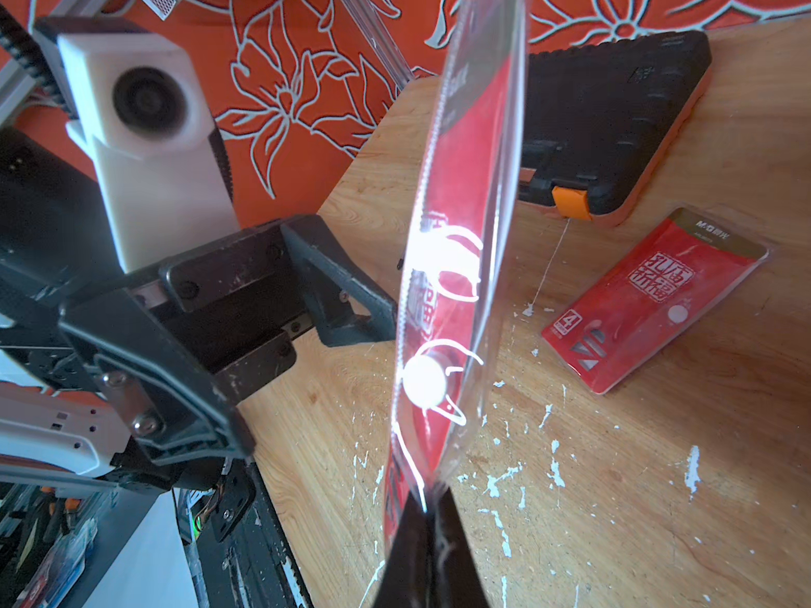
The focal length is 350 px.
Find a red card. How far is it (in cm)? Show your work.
Location: (688, 263)
Edges: (573, 368), (727, 227)
Size in pixels = sqrt((727 - 573)^2 + (368 - 227)^2) = 209 px
Actual size ≈ 16.4 cm
Depth = focal length * actual size / size in pixels = 350 * 16.4 / 209 = 27.5 cm
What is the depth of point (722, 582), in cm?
20.5
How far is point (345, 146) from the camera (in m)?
0.807
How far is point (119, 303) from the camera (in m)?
0.131
